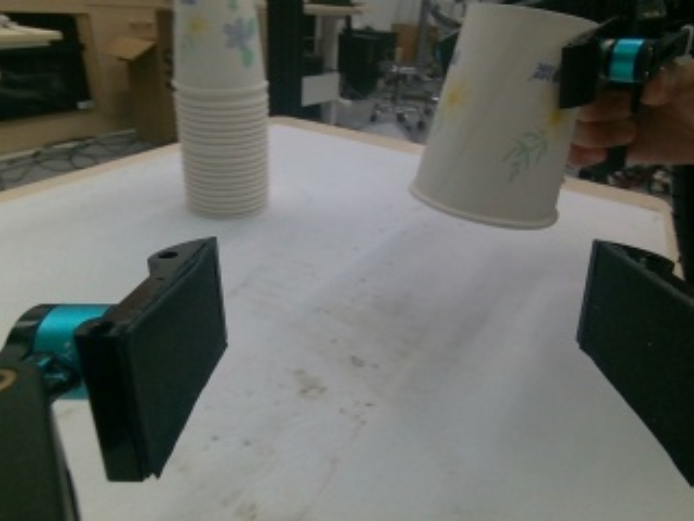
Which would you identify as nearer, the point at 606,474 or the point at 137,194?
the point at 606,474

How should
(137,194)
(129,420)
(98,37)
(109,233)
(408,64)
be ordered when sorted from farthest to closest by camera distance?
(408,64), (98,37), (137,194), (109,233), (129,420)

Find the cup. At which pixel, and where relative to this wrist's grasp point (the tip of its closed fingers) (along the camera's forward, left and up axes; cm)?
[497,120], offset (7.1, -4.7, 6.3)

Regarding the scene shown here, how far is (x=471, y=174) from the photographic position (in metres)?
0.194

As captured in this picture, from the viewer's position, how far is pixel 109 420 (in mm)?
69

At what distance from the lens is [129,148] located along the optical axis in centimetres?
257.9

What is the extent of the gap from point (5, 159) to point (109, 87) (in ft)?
2.251

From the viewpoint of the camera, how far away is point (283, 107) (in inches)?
57.00

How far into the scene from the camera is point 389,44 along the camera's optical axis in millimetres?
3564

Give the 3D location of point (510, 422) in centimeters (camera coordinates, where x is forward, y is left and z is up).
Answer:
(22.4, -7.9, -7.8)

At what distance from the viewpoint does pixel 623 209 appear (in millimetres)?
486

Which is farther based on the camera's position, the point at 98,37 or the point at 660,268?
the point at 98,37

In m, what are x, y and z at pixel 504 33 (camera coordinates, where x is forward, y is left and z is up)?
(0.175, -0.059, 0.086)

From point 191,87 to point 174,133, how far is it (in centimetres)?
243.5

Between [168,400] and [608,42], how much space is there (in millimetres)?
188

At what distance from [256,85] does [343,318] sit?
200mm

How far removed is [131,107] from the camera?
9.232 feet

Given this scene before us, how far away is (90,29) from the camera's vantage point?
98.56 inches
